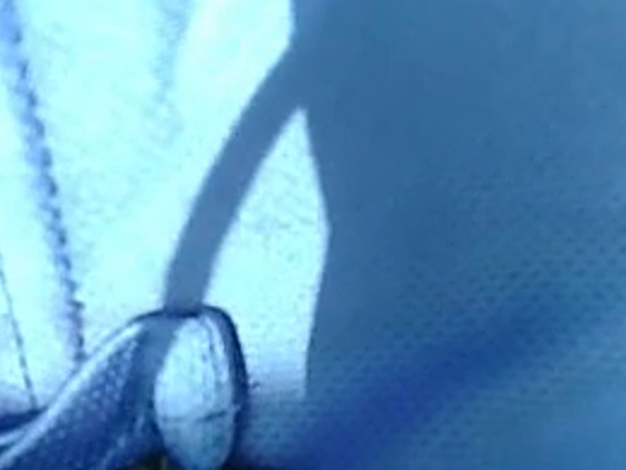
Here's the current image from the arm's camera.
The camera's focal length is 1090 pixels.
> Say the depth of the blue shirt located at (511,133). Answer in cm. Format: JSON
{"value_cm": 11.5}
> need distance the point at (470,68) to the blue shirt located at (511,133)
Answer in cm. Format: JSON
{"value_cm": 0.9}
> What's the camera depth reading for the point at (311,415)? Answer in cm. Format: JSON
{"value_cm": 12.7}
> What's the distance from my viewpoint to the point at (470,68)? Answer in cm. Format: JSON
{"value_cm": 11.2}
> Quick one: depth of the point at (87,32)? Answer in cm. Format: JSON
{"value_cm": 10.5}
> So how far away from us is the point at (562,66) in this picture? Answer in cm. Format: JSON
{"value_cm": 11.3}
